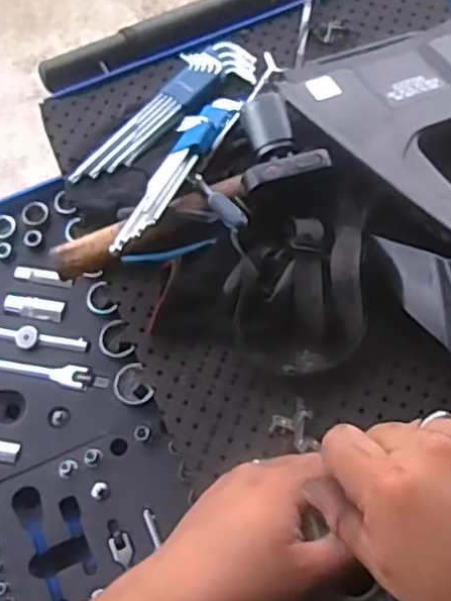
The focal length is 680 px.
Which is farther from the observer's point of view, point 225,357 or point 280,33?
point 280,33

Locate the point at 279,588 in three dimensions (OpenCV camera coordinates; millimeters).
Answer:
(28, 148, 344)

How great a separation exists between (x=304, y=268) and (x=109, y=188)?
21.9 cm

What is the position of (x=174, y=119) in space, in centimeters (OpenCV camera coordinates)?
(-5.2, -18.1, 68.9)

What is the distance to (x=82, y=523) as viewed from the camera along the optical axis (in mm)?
627

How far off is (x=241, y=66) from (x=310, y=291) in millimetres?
284

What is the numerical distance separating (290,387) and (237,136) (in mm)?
254

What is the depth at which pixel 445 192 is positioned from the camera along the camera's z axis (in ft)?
1.929

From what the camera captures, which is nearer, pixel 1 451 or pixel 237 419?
pixel 237 419

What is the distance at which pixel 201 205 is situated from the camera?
0.647 m

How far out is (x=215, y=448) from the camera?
56.7 centimetres

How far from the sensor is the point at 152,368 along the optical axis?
602mm

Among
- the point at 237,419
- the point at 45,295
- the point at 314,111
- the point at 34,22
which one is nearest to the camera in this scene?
the point at 237,419

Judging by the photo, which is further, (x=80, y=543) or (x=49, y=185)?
(x=49, y=185)

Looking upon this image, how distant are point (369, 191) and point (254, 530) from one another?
346mm

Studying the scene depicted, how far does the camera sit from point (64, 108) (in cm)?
71.7

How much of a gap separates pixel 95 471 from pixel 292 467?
0.319 meters

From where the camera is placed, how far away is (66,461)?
645 mm

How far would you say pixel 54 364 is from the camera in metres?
0.692

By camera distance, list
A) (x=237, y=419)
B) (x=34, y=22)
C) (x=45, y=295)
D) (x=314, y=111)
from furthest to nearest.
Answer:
(x=34, y=22) > (x=45, y=295) > (x=314, y=111) > (x=237, y=419)

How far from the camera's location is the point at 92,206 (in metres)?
0.660

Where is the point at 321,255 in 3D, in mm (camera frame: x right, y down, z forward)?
(83, -39, 586)

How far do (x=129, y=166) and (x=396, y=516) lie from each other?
495 millimetres
